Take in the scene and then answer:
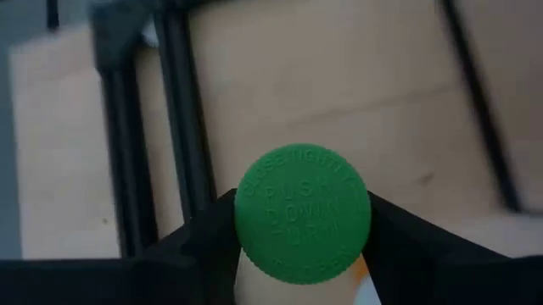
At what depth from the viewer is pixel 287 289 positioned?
0.18m

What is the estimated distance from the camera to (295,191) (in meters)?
0.09

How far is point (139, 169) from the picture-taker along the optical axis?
0.20 m

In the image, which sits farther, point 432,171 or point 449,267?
point 432,171

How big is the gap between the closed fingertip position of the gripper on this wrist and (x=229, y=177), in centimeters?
10.1

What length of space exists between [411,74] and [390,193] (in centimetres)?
8.1

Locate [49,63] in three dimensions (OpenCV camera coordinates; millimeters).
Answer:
(-193, -79, 234)

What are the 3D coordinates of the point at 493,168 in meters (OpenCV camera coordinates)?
(0.136, 0.008, 0.168)

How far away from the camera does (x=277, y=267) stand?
3.39 inches

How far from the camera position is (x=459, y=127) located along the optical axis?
6.86 inches

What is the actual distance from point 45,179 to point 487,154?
329 mm

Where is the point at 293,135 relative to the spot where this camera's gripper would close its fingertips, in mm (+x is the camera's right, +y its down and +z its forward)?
(4, -33, 85)

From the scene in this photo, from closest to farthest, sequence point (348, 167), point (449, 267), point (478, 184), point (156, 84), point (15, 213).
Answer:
point (449, 267), point (348, 167), point (478, 184), point (156, 84), point (15, 213)

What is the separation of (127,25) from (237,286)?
21.0 cm

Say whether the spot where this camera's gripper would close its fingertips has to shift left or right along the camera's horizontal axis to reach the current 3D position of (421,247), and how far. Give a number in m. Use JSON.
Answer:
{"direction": "right", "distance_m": 0.024}

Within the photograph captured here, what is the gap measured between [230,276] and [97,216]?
17.7 centimetres

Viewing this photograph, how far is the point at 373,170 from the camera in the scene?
0.597ft

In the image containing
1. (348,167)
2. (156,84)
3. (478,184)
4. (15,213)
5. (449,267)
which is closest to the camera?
(449,267)

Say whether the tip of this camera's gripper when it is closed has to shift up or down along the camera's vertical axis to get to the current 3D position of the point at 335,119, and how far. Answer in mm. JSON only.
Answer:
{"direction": "up", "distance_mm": 44}

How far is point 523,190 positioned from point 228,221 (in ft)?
0.60

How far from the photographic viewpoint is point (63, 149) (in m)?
0.22

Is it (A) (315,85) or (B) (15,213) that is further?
(B) (15,213)

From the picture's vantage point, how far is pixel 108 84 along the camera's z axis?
0.21 m

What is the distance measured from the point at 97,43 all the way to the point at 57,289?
9.18 inches

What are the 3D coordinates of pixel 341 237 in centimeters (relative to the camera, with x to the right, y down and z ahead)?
(2.1, 2.5, 8.4)

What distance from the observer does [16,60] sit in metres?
0.25

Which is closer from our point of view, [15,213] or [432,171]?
[432,171]
